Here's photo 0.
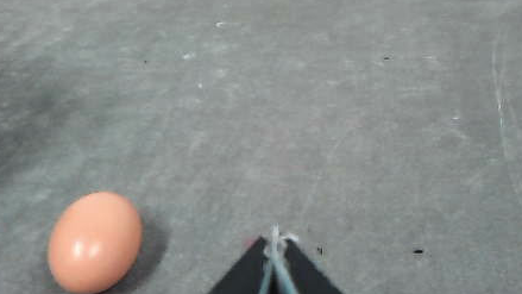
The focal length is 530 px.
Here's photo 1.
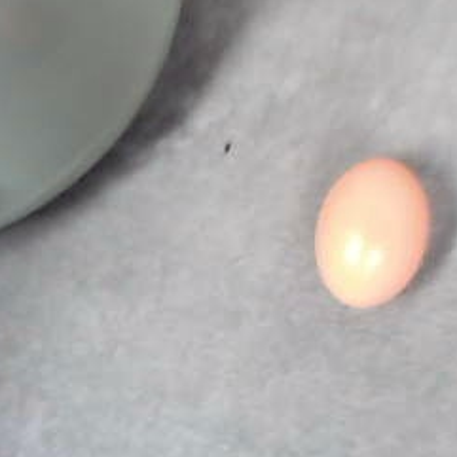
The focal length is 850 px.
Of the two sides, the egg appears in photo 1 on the right.
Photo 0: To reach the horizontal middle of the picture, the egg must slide right.
